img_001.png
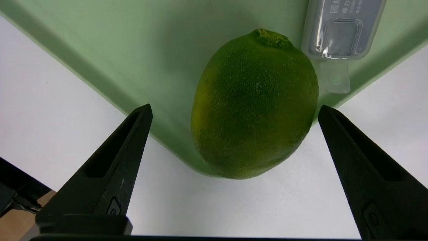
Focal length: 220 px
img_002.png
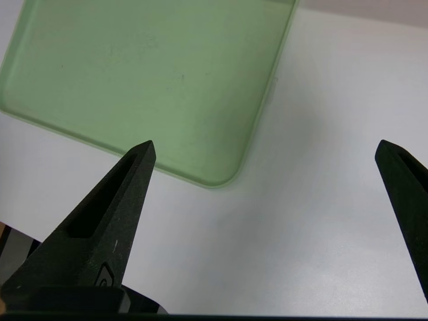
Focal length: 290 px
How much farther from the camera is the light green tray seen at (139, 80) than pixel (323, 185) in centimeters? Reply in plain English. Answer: 8 cm.
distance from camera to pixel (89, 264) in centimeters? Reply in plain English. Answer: Pixel (89, 264) sits about 7 cm away.
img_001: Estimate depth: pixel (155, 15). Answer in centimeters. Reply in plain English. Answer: Depth: 14 cm.
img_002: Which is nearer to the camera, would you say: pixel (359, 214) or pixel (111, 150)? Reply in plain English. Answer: That would be pixel (359, 214).
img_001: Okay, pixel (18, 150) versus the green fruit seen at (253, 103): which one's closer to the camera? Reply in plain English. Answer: It looks like the green fruit seen at (253, 103) is nearer.
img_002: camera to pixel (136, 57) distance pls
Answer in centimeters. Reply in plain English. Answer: It's 38 cm away.
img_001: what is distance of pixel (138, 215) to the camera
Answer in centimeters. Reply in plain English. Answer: Approximately 22 cm.
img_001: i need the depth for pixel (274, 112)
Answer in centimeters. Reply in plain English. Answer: Close to 9 cm.
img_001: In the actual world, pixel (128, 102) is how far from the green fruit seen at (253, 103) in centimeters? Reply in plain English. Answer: 11 cm
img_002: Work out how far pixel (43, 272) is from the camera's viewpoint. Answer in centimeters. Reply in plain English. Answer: Somewhere near 6 cm.
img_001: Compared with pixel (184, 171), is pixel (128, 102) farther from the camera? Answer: no
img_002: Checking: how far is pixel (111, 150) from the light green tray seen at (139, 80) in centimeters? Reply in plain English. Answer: It comes to 9 cm.
